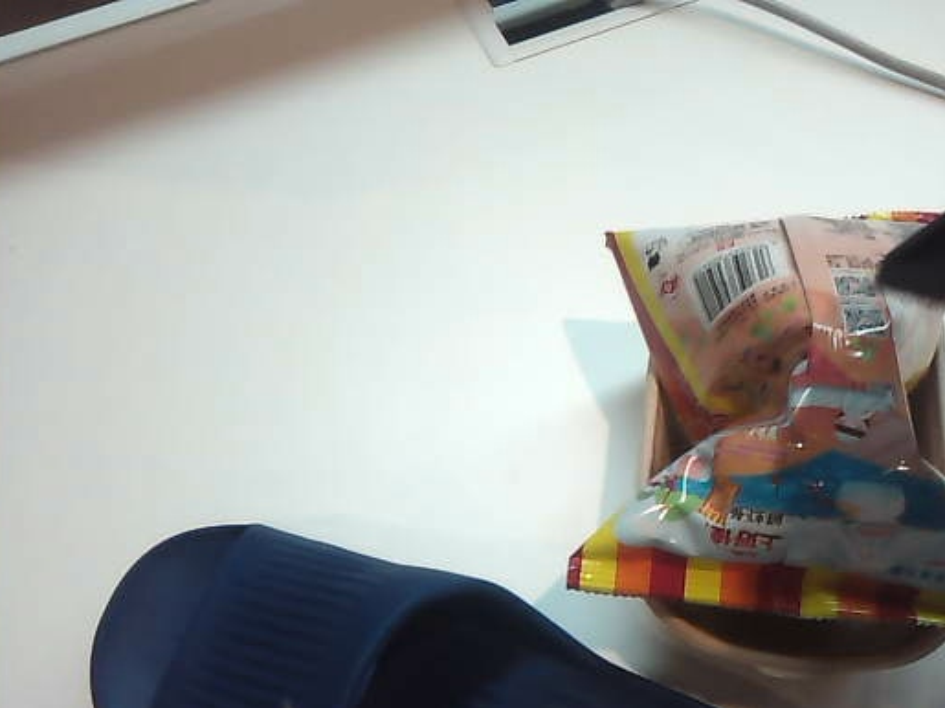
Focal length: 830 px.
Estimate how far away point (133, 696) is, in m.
0.30
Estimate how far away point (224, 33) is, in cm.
53.8
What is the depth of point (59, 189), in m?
0.48
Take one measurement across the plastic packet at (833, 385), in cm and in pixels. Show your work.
True span: about 13.6 cm
Opposite edges: (816, 618), (845, 221)
Span in the image = sqrt((845 - 816)^2 + (618 - 221)^2) = 398 px
